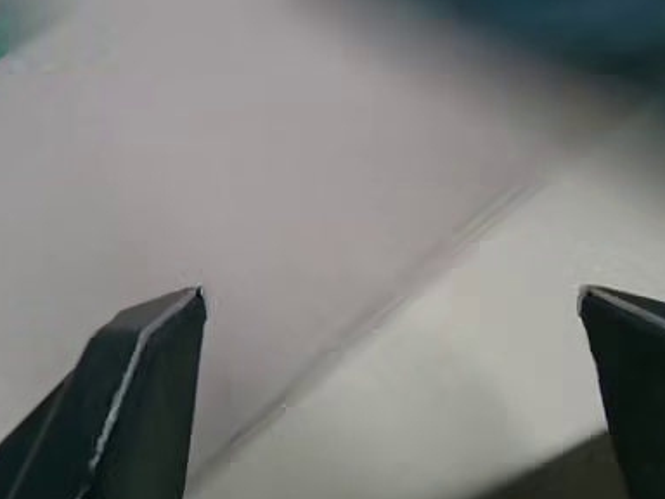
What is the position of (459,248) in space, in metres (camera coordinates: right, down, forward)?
(0.036, 0.000, 0.191)

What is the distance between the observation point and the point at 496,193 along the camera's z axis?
0.202 metres

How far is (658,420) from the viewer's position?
3.05 inches

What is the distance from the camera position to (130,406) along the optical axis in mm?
68

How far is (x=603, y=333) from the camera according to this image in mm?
95

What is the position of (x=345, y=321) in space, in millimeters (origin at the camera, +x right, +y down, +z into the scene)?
(3, 19, 181)

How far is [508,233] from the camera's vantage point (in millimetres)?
192

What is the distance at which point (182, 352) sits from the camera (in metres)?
0.090

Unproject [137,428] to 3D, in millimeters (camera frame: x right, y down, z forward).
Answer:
(-20, 18, 69)

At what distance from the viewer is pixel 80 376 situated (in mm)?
70

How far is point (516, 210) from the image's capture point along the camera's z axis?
0.197 meters

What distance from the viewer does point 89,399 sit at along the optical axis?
0.221 ft
